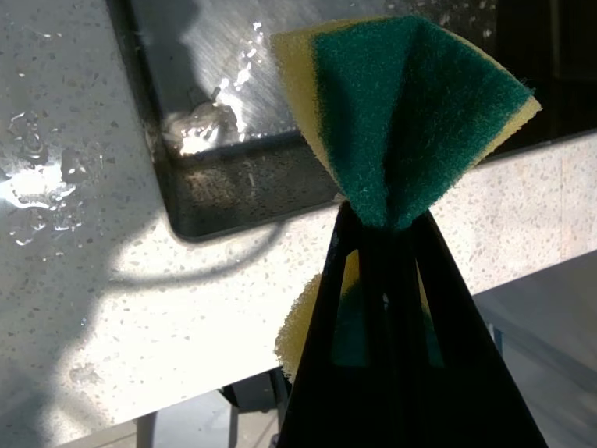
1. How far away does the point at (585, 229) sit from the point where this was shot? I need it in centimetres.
About 40.1cm.
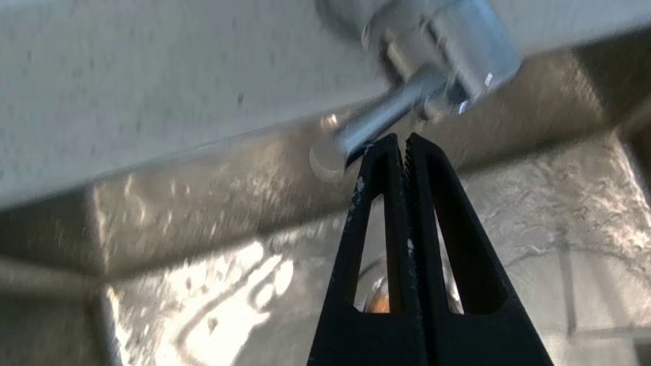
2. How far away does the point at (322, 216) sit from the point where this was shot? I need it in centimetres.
About 45.8cm.
